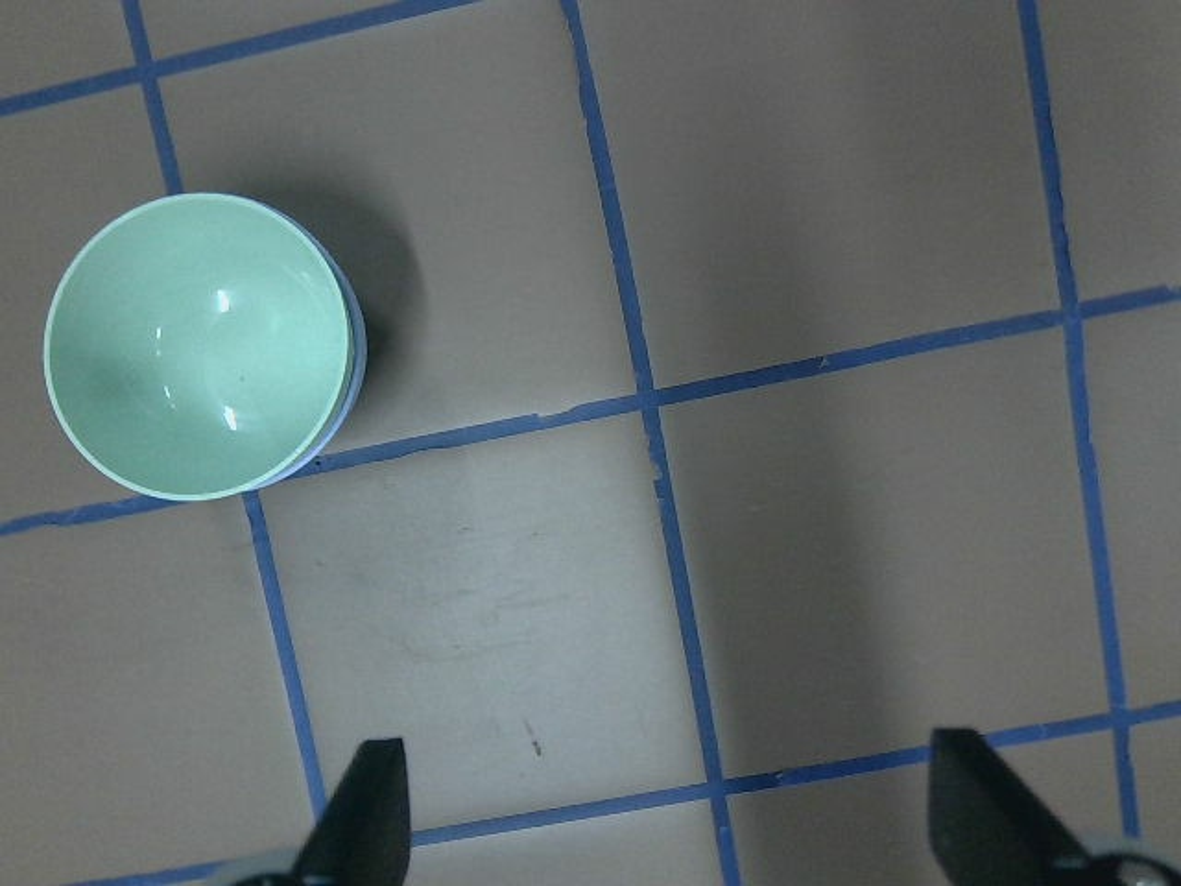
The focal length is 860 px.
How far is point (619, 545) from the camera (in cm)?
50.1
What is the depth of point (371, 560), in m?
0.506
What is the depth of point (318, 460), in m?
0.500
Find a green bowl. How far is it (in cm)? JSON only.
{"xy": [203, 333], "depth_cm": 48.1}
